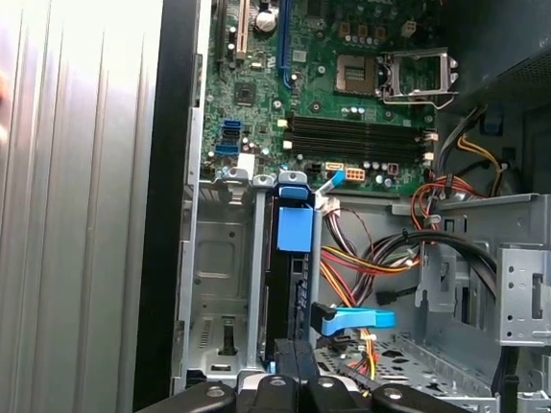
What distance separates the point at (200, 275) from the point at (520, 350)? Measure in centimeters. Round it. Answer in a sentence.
Taking depth into account, the point at (200, 275) and the point at (520, 350) are 27 cm apart.
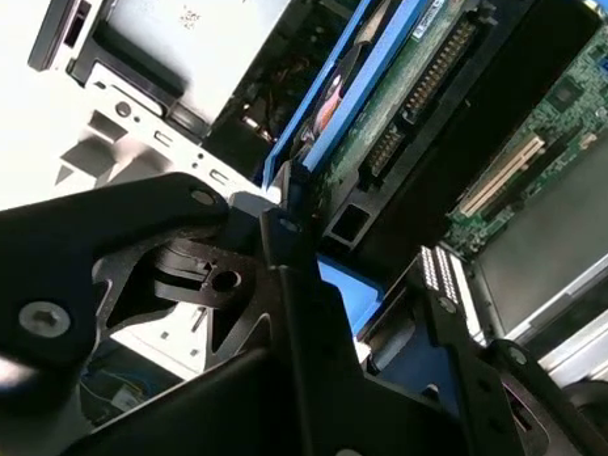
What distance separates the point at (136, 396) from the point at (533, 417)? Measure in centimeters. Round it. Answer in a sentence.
Taking depth into account, the point at (136, 396) and the point at (533, 417) are 184 cm apart.
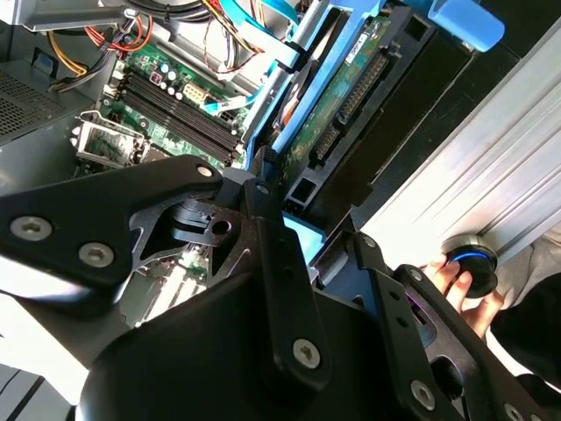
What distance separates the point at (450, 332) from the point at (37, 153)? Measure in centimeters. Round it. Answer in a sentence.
Taking depth into account, the point at (450, 332) and the point at (37, 153) are 37 cm apart.
